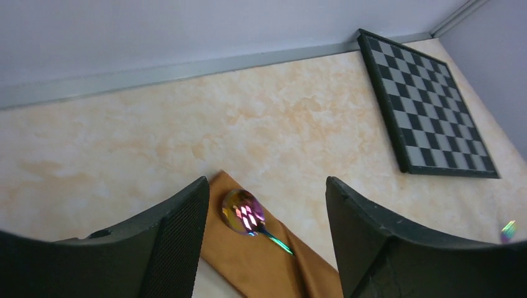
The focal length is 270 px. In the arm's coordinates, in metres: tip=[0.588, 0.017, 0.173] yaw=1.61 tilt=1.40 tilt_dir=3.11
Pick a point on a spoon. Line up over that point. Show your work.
Spoon: pixel (242, 211)
Going straight down, the gripper lands at: (205, 234)
Offset right in the image ~ 0.026 m
Offset up in the image ~ 0.018 m
Image right, in the arm's axes = (cos(yaw), sin(yaw)) = (cos(1.61), sin(1.61)) = (-0.039, 0.999)
Image up, in the arm's axes = (-sin(yaw), cos(yaw)) = (-0.999, -0.039)
Move = offset right * image right + offset up * image up = 0.026 * (-0.039, 0.999) + 0.018 * (-0.999, -0.039) = (-0.019, 0.025) m
Target = tip + move = (0.588, 0.017) + (-0.019, 0.025) = (0.569, 0.042) m
Distance to move = sqrt((-0.019)**2 + 0.025**2) = 0.031 m
Already lined up (within 0.02 m)? 0.031 >= 0.02, so no
